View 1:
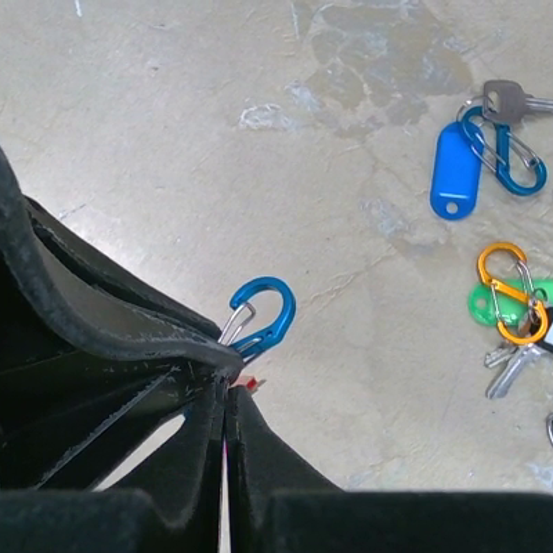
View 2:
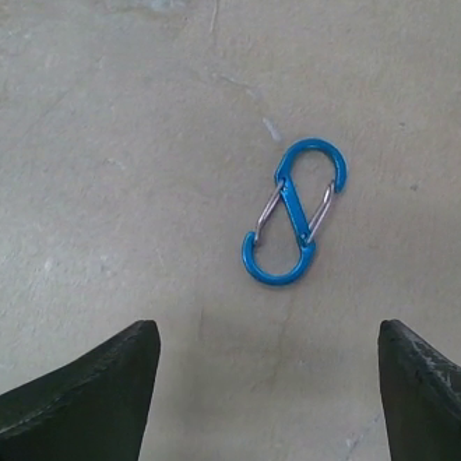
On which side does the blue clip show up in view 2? right
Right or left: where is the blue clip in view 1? right
